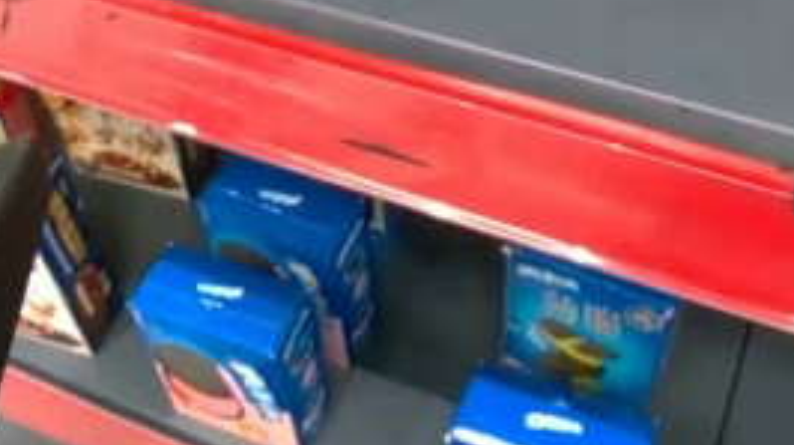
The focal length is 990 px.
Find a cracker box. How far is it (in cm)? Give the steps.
Pixel: (228, 321)
Endpoints: (132, 306), (326, 383)
Size in the image = sqrt((326 - 132)^2 + (383 - 306)^2) = 209 px
Physical size ≈ 12.2 cm
Depth = focal length * physical size / size in the image = 990 * 12.2 / 209 = 57.8 cm
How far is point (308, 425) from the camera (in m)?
0.588
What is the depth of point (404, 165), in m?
0.276
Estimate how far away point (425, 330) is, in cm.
64.8
